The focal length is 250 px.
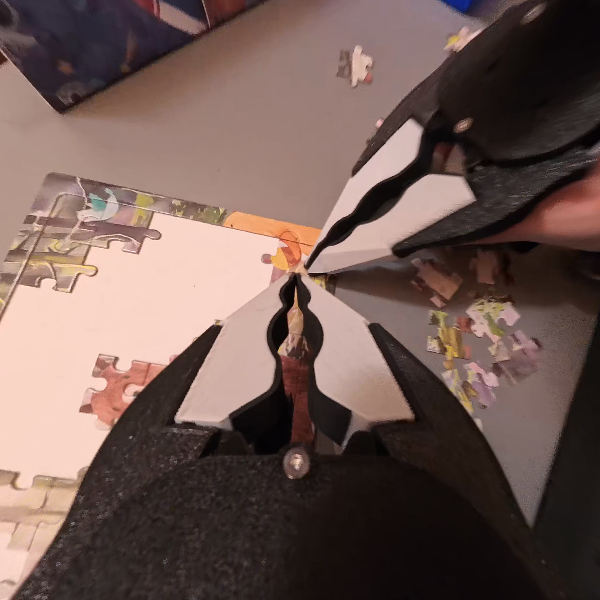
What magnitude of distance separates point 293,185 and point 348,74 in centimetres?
13.4

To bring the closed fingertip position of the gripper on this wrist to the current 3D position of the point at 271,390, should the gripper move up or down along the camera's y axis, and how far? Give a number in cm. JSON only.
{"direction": "down", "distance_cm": 4.0}

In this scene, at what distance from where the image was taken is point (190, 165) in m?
0.195

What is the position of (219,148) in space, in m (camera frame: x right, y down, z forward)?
(-0.065, -0.121, 0.202)

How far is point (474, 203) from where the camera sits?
0.354ft

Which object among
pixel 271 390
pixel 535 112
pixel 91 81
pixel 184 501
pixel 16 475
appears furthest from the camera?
pixel 91 81

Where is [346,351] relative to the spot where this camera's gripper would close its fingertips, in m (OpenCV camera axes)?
(0.015, 0.032, -0.069)

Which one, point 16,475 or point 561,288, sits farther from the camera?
point 561,288

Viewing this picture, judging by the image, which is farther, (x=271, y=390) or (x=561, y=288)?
(x=561, y=288)

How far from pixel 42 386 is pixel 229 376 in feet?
0.508

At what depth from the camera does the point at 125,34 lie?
0.624 ft

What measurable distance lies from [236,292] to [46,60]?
0.202 m

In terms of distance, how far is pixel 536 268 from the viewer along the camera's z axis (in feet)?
0.692

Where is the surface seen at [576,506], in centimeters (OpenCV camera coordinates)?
(17.1, 12.8, 15.6)

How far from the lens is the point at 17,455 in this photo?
0.461 ft

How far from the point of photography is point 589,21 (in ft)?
0.289

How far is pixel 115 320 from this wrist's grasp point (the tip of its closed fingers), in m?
0.123

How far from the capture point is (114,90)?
0.663 feet

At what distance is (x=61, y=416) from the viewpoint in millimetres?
147

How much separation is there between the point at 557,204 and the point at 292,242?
0.145 meters

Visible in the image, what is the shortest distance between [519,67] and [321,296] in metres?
0.121

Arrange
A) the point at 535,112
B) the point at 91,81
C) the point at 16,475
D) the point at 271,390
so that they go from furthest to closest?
the point at 91,81 > the point at 16,475 > the point at 535,112 > the point at 271,390

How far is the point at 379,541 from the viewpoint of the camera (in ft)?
0.136

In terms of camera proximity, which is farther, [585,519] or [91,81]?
[91,81]

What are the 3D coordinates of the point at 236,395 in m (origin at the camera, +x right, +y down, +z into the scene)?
(-0.017, 0.026, 0.070)

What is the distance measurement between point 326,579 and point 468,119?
15.8 cm

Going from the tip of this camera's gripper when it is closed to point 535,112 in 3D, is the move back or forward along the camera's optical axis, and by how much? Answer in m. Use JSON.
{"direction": "back", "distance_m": 0.058}
